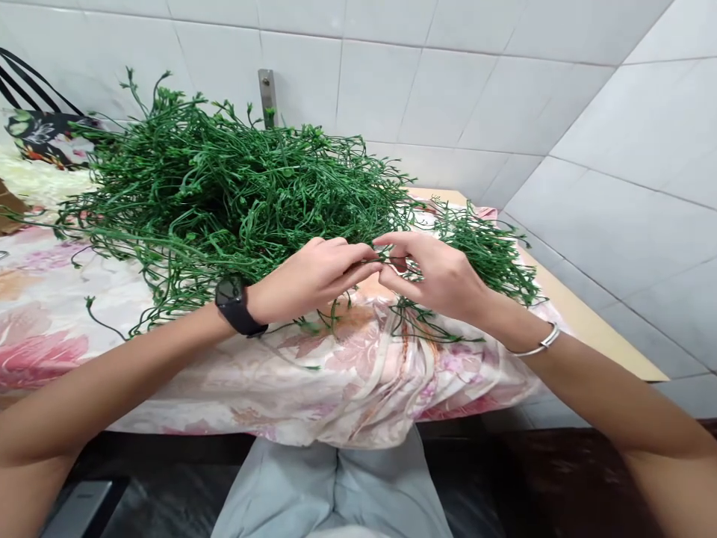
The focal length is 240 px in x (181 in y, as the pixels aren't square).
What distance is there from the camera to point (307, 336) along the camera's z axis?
23.2 centimetres

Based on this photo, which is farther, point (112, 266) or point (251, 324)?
point (112, 266)

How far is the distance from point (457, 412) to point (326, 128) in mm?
733

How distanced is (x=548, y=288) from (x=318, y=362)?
353 mm

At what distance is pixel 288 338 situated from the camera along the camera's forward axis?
22.7 cm

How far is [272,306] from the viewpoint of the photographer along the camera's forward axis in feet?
0.56

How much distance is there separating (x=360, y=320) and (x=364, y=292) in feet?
0.16

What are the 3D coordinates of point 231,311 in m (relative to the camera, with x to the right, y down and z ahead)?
(-0.090, 0.040, 0.161)

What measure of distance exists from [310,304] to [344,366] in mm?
95

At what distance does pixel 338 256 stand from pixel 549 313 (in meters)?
0.30

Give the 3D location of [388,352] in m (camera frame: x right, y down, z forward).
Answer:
(0.027, 0.106, 0.232)

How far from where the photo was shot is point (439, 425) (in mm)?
919

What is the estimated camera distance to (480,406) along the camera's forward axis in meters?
0.28

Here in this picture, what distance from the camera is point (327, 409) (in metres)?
0.27

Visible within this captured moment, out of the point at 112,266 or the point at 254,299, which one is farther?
the point at 112,266

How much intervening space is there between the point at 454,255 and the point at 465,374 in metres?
0.15

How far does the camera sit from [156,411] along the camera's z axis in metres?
0.33

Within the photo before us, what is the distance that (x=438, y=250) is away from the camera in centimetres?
18.1

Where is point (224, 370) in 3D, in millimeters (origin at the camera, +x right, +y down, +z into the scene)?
(-119, 119, 202)

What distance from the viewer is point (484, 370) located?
23.5 centimetres
